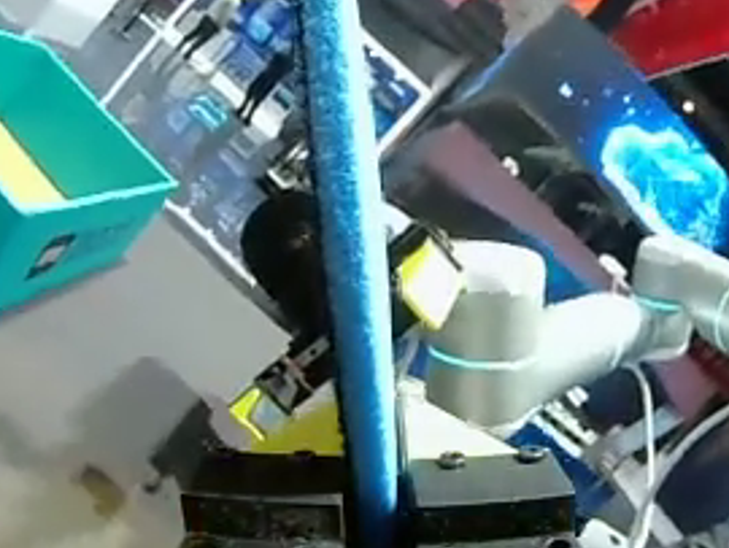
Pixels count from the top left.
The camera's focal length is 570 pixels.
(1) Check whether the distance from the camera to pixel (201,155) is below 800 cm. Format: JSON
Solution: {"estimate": true}
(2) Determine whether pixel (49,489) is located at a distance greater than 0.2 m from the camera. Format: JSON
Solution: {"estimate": true}
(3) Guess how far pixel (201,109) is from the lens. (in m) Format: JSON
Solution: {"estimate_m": 5.52}
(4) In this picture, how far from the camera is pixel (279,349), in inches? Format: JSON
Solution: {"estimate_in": 37}
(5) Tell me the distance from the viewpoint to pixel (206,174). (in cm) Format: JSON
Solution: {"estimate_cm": 511}
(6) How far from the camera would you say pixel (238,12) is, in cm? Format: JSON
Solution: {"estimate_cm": 593}
